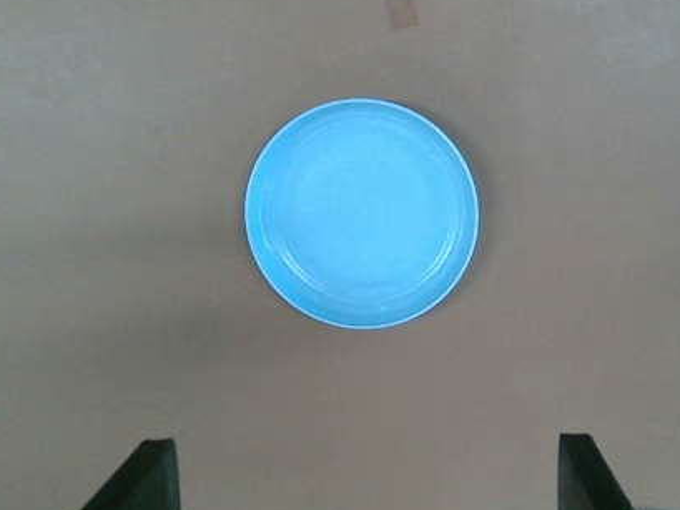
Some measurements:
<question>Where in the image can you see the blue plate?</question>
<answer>359,215</answer>
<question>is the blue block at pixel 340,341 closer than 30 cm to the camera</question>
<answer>No blue block visible.</answer>
